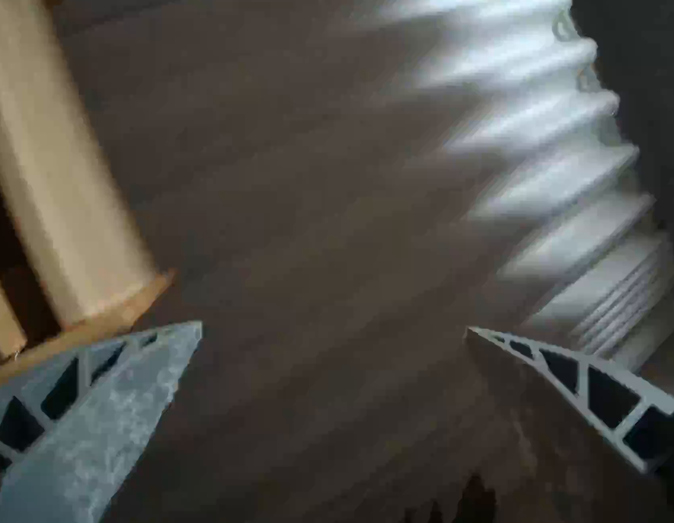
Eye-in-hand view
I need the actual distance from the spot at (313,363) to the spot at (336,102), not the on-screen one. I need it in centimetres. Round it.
73 cm

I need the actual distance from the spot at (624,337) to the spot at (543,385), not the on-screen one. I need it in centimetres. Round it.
187 cm

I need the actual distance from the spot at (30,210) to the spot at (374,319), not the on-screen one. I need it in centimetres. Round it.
98 cm

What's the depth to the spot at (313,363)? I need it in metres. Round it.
1.05 m

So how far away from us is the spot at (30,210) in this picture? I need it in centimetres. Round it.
19 cm

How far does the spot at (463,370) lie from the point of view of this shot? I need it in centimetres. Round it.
123 cm

